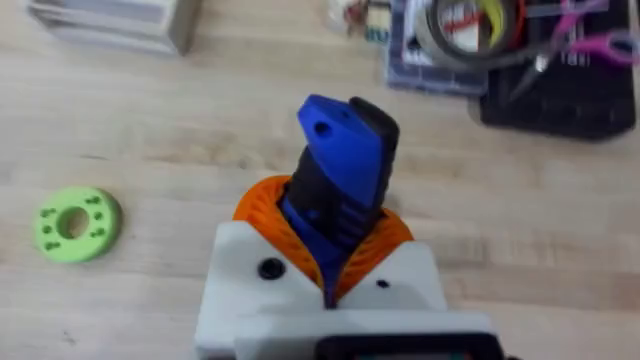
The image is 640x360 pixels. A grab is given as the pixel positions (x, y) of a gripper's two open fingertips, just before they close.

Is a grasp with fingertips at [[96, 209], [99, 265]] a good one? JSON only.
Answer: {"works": false, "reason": "finger_hits_object"}

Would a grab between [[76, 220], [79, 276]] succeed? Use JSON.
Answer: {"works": true}

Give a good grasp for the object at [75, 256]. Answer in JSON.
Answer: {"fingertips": [[67, 271], [81, 227]]}

